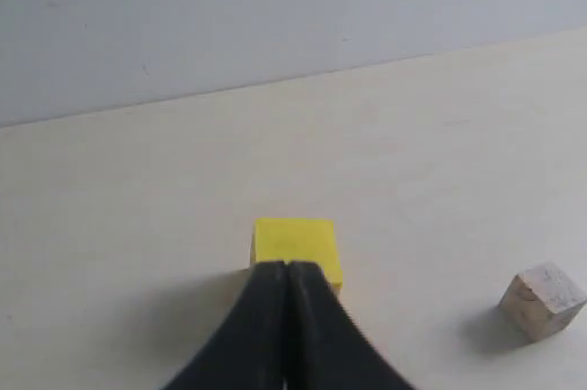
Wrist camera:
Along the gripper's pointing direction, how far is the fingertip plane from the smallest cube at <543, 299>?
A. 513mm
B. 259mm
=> B. 259mm
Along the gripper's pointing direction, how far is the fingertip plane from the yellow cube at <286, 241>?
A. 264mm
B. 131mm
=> A. 264mm
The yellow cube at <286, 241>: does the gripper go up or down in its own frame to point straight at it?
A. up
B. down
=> B. down
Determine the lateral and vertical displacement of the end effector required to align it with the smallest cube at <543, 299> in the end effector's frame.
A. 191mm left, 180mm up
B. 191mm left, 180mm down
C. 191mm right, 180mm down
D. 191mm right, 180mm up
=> C. 191mm right, 180mm down
